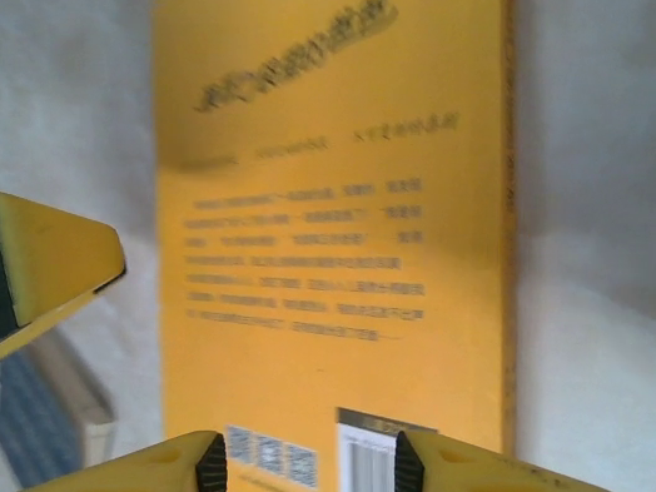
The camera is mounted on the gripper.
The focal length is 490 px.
The barcode near (371, 477) appears at a camera distance of 15cm.
Relative to the camera, the spot at pixel (28, 41) sits at a depth of 33cm.
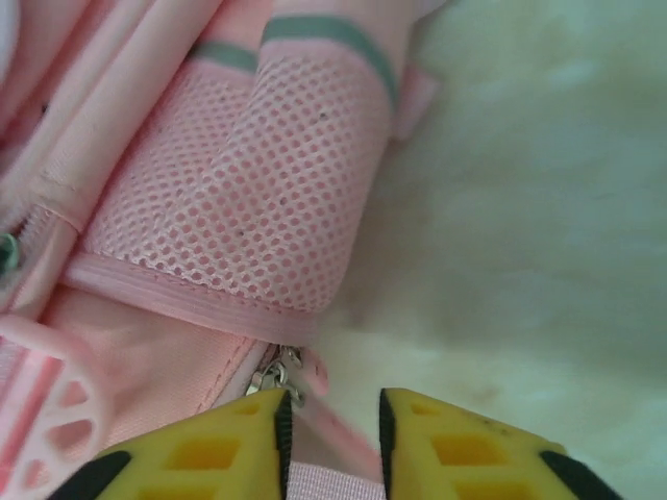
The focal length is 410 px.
The blurred pink zipper pull strap near (340, 428) appears at a camera distance of 16cm.
Relative to the camera, the spot at pixel (466, 107) sits at a depth of 17cm.
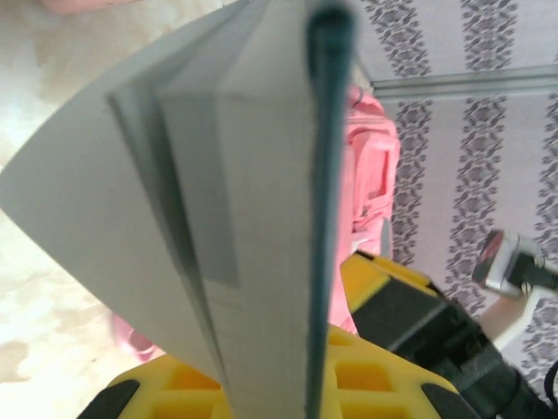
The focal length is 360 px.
The book near (255, 219) appears at a camera distance of 5cm.
Relative to the camera, the spot at pixel (531, 47) sits at a depth of 59cm.
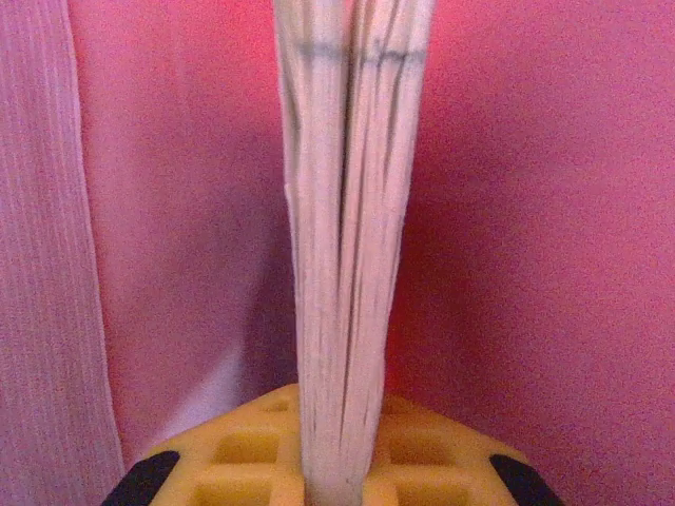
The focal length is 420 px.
The book near (347, 210) appears at a camera distance of 5cm.
Relative to the camera, the spot at pixel (378, 394) sits at a depth of 6cm.
